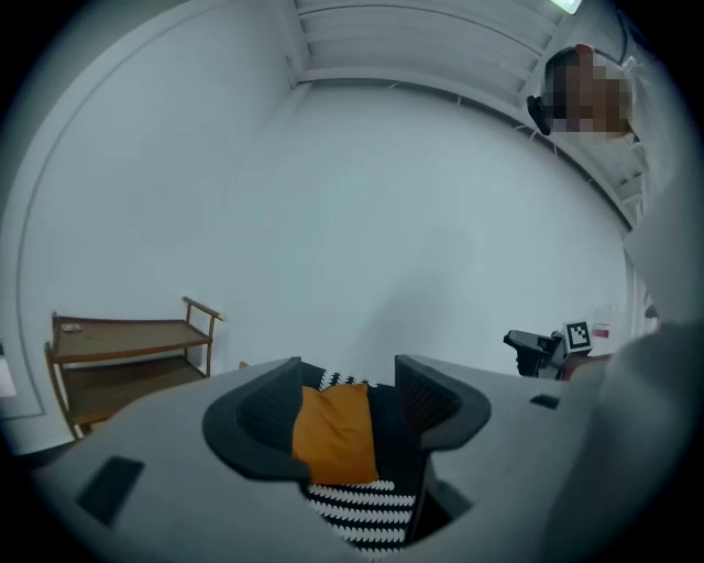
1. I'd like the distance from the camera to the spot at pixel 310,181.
The spot at pixel 310,181 has a depth from the camera of 85.2cm.
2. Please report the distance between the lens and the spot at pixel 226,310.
From the viewpoint of this photo, the spot at pixel 226,310 is 81.1cm away.
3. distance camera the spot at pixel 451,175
The depth at the spot at pixel 451,175 is 78.5cm.
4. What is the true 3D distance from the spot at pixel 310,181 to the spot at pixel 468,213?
The estimated distance from the spot at pixel 468,213 to the spot at pixel 310,181 is 88.6cm.
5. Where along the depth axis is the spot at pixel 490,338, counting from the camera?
The camera is separated from the spot at pixel 490,338 by 66.9cm.
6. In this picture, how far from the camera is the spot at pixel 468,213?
The camera sees the spot at pixel 468,213 at a depth of 75.2cm.
